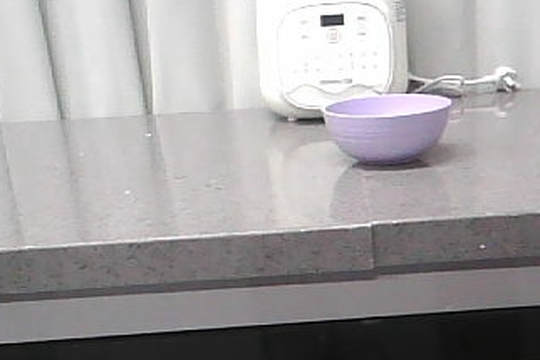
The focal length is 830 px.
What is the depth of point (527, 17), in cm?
124.9
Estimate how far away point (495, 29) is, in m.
1.263
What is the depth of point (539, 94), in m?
1.221
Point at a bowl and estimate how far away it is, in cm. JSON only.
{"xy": [383, 129], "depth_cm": 81.7}
